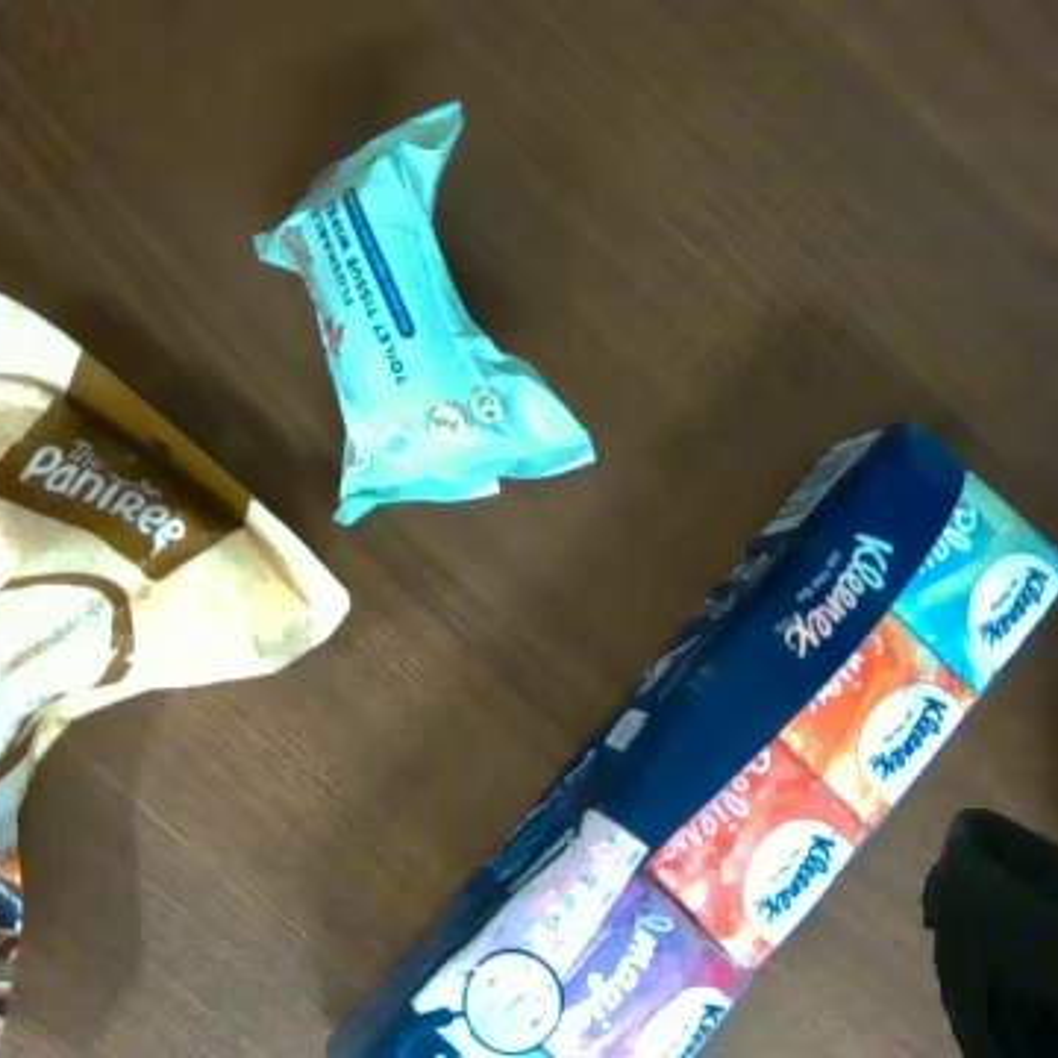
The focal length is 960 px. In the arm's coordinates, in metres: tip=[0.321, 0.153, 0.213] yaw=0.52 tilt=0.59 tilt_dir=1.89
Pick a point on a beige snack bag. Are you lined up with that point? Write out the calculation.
Beige snack bag: pixel (127, 586)
Going straight down, the gripper lands at: (377, 712)
Offset right in the image ≈ -0.073 m
Offset up in the image ≈ 0.038 m
Image right, in the arm's axes = (cos(yaw), sin(yaw)) = (cos(0.52), sin(0.52)) = (0.868, 0.497)
Image up, in the arm's axes = (-sin(yaw), cos(yaw)) = (-0.497, 0.868)
Move = offset right × image right + offset up × image up = -0.073 × (0.868, 0.497) + 0.038 × (-0.497, 0.868) = (-0.082, -0.003) m
Target = tip + move = (0.321, 0.153) + (-0.082, -0.003) = (0.239, 0.150) m
Length of the move = √((-0.082)² + (-0.003)²) = 0.082 m
Lined up (within 0.02 m)? 0.082 ≥ 0.02, so no
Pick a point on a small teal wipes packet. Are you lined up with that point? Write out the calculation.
Small teal wipes packet: pixel (454, 412)
Going straight down, the gripper lands at: (377, 712)
Offset right in the image ≈ 0.019 m
Offset up in the image ≈ 0.091 m
Image right, in the arm's axes = (cos(yaw), sin(yaw)) = (cos(0.52), sin(0.52)) = (0.868, 0.497)
Image up, in the arm's axes = (-sin(yaw), cos(yaw)) = (-0.497, 0.868)
Move = offset right × image right + offset up × image up = 0.019 × (0.868, 0.497) + 0.091 × (-0.497, 0.868) = (-0.029, 0.088) m
Target = tip + move = (0.321, 0.153) + (-0.029, 0.088) = (0.292, 0.241) m
Length of the move = √((-0.029)² + 0.088²) = 0.093 m
Lined up (within 0.02 m)? 0.093 ≥ 0.02, so no
